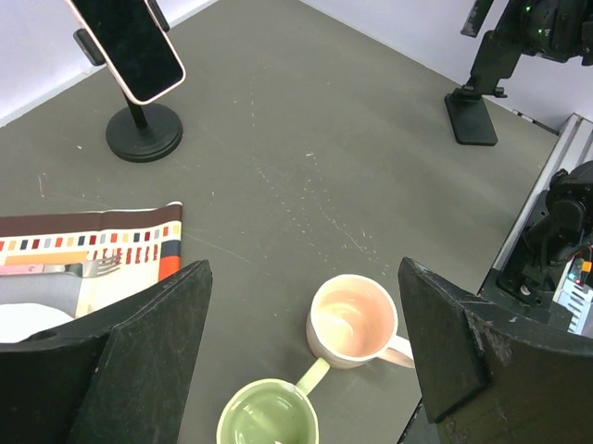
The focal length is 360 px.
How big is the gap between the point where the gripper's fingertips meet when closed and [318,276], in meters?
0.33

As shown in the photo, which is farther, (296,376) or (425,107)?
(425,107)

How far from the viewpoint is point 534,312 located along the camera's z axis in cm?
46.2

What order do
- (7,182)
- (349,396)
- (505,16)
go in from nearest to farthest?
(349,396) → (505,16) → (7,182)

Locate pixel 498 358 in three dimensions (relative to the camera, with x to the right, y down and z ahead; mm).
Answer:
(39, 27, 70)

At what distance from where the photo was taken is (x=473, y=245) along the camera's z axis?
0.51 meters

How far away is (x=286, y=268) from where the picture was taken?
47.4cm

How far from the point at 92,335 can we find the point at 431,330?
3.53 inches

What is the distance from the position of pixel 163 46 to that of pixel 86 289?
0.994 feet

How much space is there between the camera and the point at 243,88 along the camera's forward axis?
2.061 feet

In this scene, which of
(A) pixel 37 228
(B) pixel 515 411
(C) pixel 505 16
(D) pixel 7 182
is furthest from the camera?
(D) pixel 7 182

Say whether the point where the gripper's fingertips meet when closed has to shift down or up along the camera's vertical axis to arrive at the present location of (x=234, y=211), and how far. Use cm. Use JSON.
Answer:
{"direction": "up", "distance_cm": 3.5}

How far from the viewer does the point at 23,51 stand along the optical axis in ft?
1.79

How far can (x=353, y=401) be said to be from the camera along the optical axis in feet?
1.32

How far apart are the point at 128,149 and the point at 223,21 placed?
14.35 inches

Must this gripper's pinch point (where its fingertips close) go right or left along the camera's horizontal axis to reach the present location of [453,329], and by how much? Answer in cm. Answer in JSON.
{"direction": "right", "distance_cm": 3.8}

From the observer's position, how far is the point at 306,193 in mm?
533

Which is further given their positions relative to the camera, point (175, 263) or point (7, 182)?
point (7, 182)

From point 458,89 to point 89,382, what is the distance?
701 mm

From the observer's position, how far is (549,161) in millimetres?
603

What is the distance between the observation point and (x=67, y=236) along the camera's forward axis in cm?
47.0

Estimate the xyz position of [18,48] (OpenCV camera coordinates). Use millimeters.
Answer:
(-425, -262, 539)

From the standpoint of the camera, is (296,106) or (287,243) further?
(296,106)

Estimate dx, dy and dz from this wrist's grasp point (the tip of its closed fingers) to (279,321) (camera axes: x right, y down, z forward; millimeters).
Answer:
(-28, 101, 291)

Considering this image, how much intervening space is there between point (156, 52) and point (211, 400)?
1.296 feet

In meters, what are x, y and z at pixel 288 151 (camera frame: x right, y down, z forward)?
(-0.020, -0.112, 0.569)

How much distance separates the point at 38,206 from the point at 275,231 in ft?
1.07
